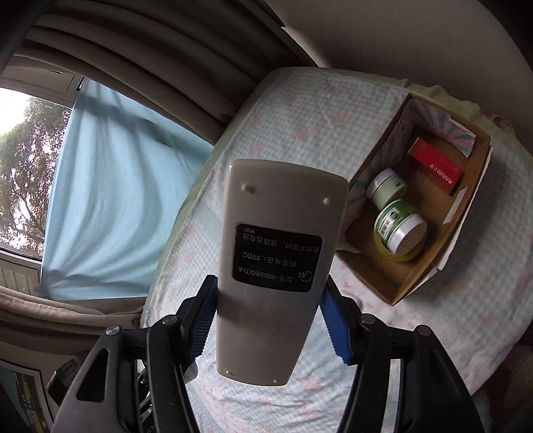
the grey-white remote control at x=276, y=266 width (real) (mm): 52
the light blue curtain at x=110, y=207 vs the cardboard box at x=432, y=236 nearer camera: cardboard box
nearer to lens (the grey-white remote control at x=276, y=266 / the red carton at x=436, y=166): grey-white remote control
